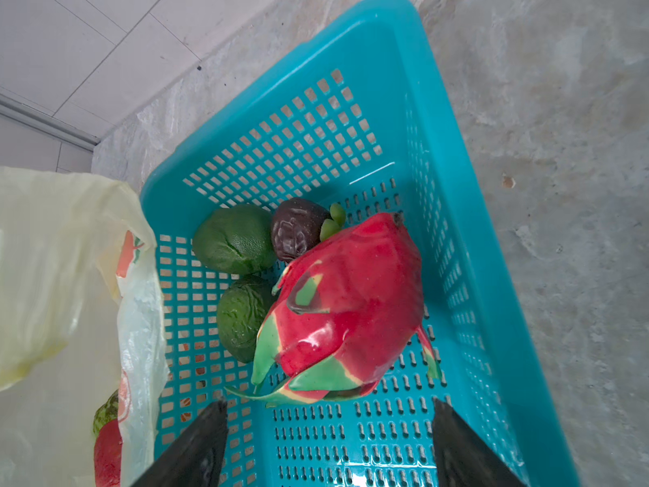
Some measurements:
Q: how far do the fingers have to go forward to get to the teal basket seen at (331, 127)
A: 6.7 in from the fingertips.
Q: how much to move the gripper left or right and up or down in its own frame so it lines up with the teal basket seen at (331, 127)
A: Shift 0.1 in to the left and 2.9 in up.
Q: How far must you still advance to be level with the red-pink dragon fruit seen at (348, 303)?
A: Roughly 1.9 in.
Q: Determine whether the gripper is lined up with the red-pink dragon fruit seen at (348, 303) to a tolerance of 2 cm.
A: yes
